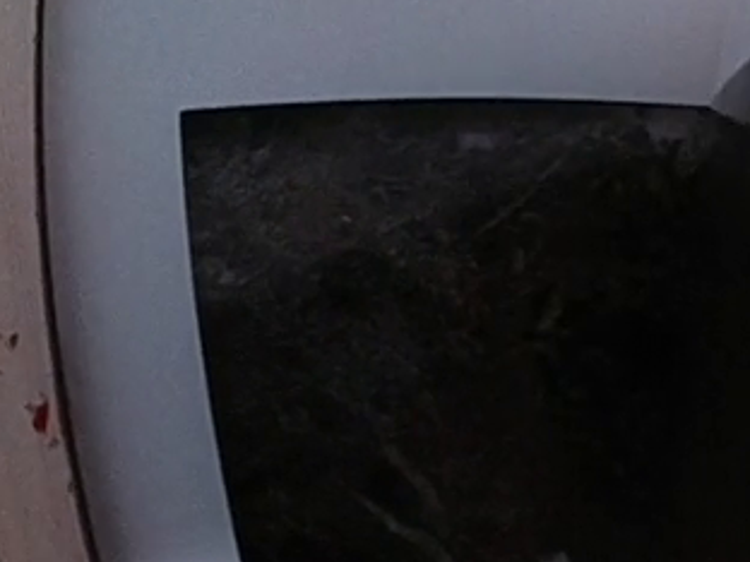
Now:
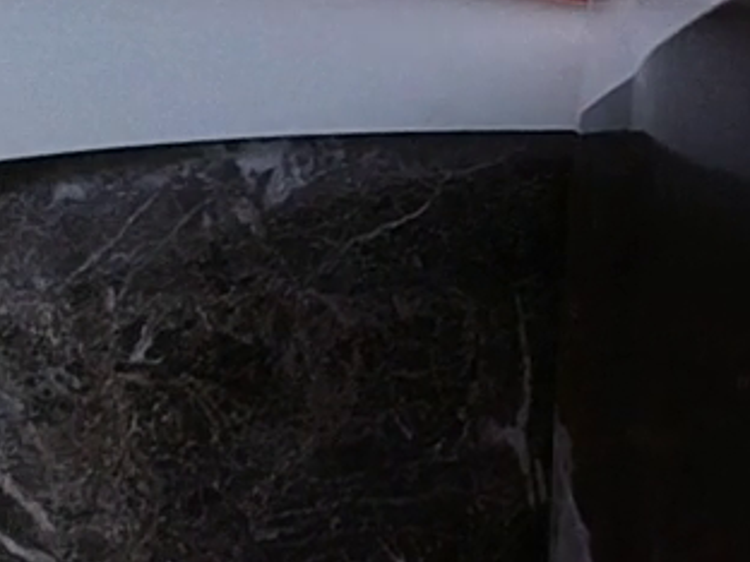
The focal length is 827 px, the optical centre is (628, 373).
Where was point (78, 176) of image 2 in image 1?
[485, 125]
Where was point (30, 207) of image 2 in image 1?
[433, 154]
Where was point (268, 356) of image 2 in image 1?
[677, 336]
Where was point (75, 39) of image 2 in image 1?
out of view
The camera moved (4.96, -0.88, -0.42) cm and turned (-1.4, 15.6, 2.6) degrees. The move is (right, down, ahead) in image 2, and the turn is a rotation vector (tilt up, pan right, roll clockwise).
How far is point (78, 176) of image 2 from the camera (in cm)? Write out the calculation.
In image 1: (485, 125)
Lens distortion: too large to triangulate
Depth by eye ≈ 15.6 cm
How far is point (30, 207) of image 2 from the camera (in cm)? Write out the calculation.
In image 1: (433, 154)
Lens distortion: too large to triangulate
Depth by eye ≈ 14.8 cm
